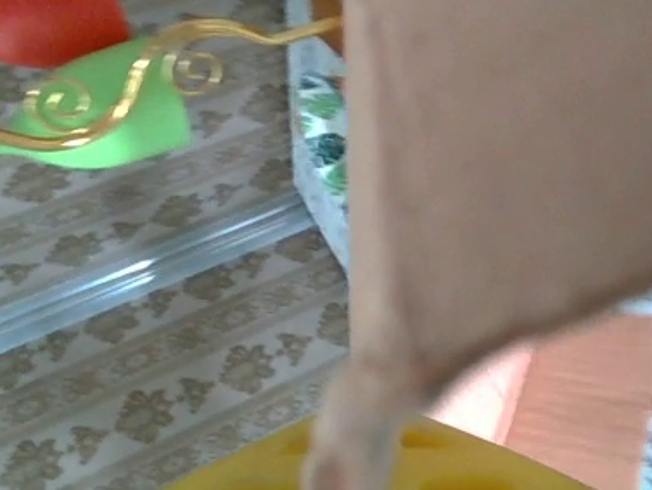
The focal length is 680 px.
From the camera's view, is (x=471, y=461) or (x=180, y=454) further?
(x=180, y=454)

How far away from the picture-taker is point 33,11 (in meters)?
0.453

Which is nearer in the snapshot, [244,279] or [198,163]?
[198,163]

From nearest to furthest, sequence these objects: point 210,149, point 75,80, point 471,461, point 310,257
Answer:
point 471,461 < point 75,80 < point 210,149 < point 310,257

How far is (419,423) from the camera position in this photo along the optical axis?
8.8 centimetres

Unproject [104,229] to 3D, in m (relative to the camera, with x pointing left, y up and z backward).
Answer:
(0.274, 0.021, -0.850)

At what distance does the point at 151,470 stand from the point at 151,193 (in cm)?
32.7

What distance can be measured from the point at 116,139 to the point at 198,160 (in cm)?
38.6

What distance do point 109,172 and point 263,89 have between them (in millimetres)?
199

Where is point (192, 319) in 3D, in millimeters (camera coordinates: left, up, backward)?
(176, -97, -914)

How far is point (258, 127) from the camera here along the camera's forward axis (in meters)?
0.824

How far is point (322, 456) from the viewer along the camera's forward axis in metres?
0.078

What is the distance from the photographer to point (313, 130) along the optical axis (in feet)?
1.874

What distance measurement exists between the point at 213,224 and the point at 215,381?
0.212 metres

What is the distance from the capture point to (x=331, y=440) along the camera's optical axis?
0.081 metres

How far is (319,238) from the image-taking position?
981 millimetres

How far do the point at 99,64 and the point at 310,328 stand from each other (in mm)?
539

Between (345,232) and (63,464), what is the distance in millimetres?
427

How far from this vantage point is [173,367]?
0.882 m

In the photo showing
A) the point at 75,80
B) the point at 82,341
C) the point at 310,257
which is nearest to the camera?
the point at 75,80

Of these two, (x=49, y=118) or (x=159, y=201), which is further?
(x=159, y=201)

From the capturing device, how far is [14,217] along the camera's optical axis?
0.762 meters

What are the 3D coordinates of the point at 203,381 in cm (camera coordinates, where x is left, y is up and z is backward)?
(15.4, -17.0, -87.3)
